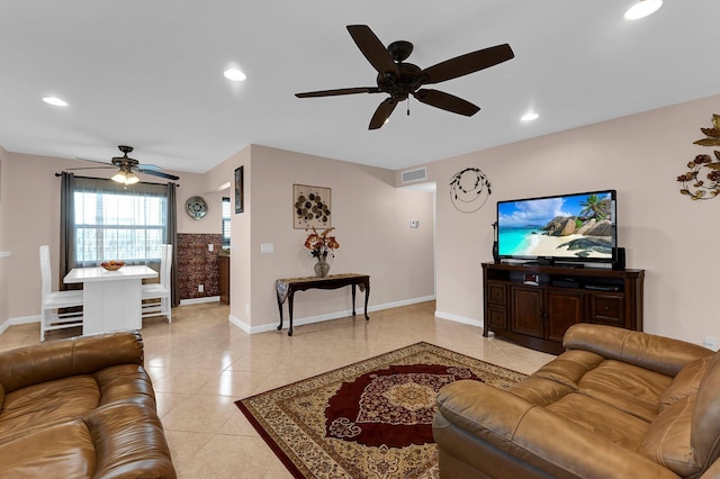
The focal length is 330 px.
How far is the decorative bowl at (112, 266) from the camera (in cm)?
459.8
